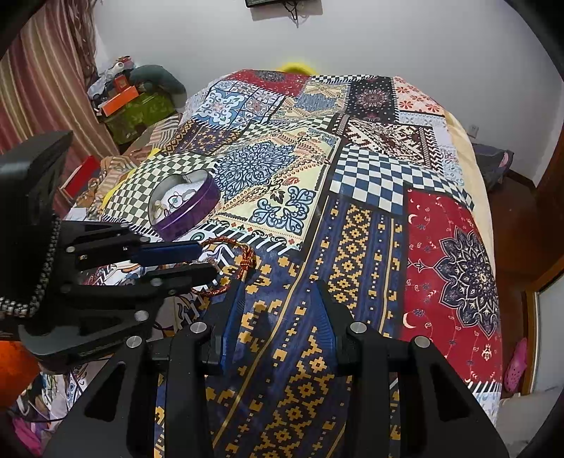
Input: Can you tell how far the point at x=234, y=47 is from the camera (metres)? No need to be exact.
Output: 1.01m
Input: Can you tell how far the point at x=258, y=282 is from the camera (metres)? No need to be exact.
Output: 0.17m
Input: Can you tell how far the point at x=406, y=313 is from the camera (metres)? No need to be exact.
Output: 0.14m
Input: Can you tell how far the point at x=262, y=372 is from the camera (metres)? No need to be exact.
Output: 0.11m
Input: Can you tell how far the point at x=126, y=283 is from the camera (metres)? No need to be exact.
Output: 0.18m
